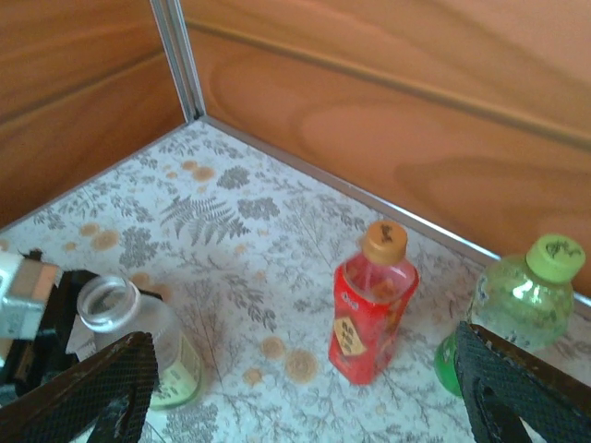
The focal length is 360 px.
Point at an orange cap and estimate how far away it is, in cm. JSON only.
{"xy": [385, 242], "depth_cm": 24.9}
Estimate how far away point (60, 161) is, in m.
0.66
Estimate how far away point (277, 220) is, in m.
0.57
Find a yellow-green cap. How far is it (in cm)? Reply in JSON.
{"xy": [552, 257], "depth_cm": 23.6}
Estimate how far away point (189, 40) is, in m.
0.71
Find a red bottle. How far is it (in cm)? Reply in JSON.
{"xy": [371, 318], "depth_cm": 28.1}
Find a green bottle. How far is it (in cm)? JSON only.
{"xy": [517, 305], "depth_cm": 26.3}
